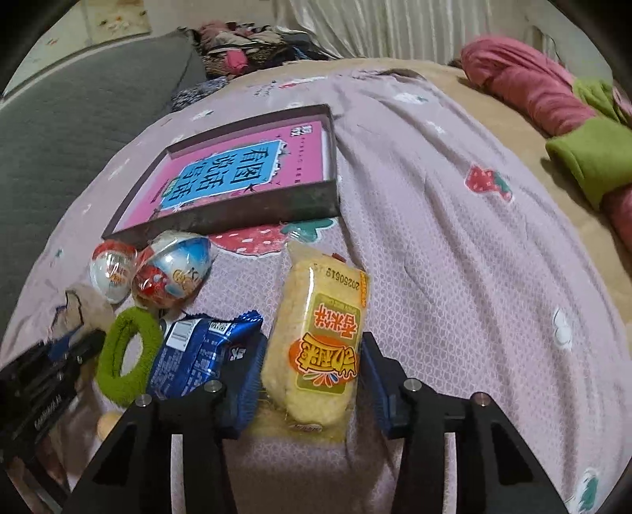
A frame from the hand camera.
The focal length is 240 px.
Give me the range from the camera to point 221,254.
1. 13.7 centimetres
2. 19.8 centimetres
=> 2. 19.8 centimetres
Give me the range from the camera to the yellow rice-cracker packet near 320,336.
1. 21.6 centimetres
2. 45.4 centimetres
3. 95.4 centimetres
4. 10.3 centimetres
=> 4. 10.3 centimetres
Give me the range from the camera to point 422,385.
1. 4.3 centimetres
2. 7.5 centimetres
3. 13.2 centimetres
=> 2. 7.5 centimetres
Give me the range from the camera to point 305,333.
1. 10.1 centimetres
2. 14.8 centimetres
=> 1. 10.1 centimetres
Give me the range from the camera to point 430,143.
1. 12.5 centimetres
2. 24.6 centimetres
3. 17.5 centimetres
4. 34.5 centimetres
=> 2. 24.6 centimetres
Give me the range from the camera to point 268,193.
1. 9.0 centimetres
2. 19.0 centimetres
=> 2. 19.0 centimetres
